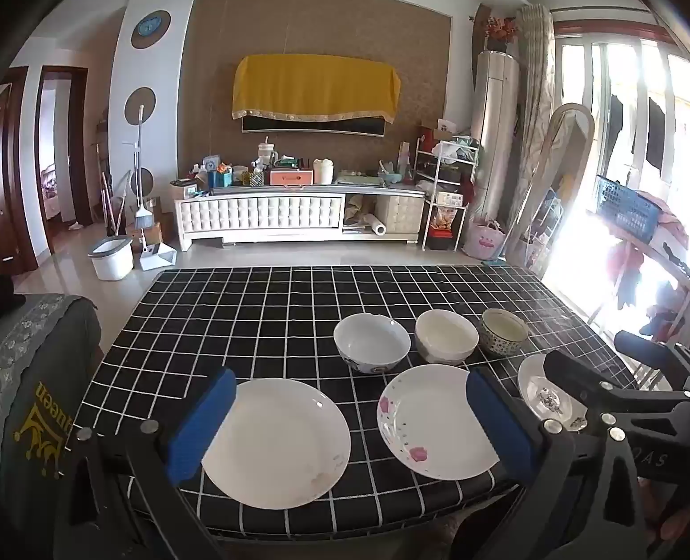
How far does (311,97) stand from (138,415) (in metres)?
1.929

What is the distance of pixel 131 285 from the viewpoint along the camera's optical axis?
1208mm

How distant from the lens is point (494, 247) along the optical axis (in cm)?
181.1

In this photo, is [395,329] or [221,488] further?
[395,329]

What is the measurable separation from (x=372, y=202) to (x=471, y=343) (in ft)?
5.865

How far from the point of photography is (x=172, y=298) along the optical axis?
50.8 cm

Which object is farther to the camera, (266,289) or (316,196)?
(316,196)

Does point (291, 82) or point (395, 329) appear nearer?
point (395, 329)

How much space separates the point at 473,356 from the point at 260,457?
0.380 m

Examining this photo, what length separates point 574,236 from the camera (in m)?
1.558

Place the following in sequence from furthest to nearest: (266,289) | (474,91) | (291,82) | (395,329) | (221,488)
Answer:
(474,91)
(291,82)
(266,289)
(395,329)
(221,488)

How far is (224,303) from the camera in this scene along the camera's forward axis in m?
0.513

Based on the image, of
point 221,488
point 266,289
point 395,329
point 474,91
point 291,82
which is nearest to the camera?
point 221,488

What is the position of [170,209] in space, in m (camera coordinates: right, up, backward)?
(-1.358, 0.556, -1.749)

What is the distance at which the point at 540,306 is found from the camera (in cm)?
59.7

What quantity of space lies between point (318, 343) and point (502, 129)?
6.671ft

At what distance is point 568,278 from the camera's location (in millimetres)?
1578

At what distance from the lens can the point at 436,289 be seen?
2.061ft

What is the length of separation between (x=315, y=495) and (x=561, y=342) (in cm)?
59.2

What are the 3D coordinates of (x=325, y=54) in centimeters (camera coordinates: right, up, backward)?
(-14.2, 157.1, -141.1)

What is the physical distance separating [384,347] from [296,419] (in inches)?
7.17

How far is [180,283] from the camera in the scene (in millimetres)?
561

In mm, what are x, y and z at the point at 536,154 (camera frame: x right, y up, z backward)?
(1451, 971, -1528)
